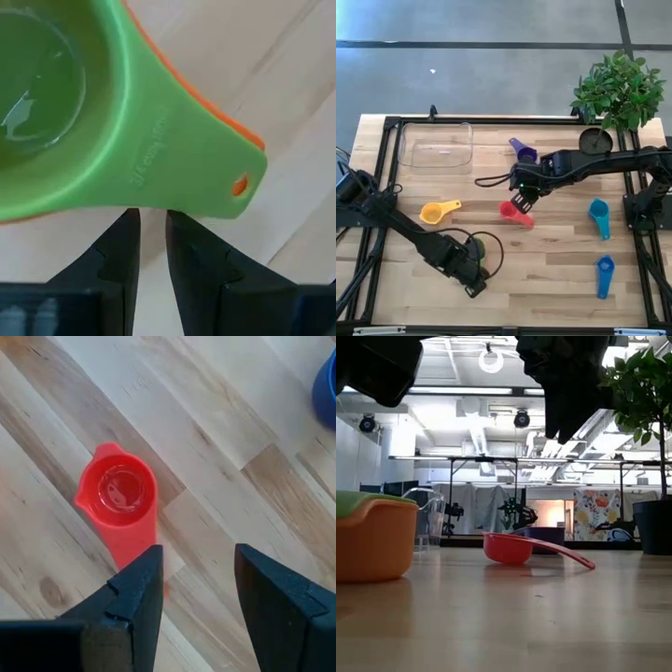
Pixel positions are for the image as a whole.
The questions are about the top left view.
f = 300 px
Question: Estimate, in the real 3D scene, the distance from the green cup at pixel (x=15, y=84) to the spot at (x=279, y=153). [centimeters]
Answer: 13.7

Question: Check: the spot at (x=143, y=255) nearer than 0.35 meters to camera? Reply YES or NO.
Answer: YES

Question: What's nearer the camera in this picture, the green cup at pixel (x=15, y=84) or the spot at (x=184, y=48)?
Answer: green cup at pixel (x=15, y=84)

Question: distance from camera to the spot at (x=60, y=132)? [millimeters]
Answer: 123

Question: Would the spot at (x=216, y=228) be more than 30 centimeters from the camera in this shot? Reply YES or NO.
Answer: NO

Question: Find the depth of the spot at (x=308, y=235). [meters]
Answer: 0.195

